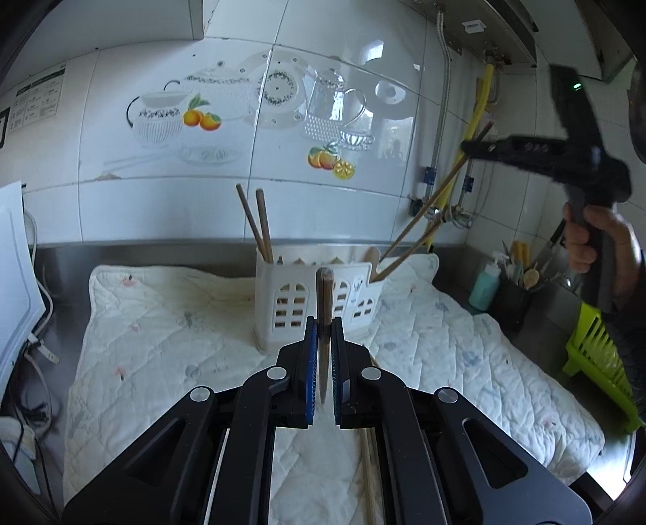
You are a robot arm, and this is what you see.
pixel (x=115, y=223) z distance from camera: 31.3 cm
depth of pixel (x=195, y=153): 33.5 cm
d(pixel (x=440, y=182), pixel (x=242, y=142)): 47.7 cm
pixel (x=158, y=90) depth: 25.7 cm
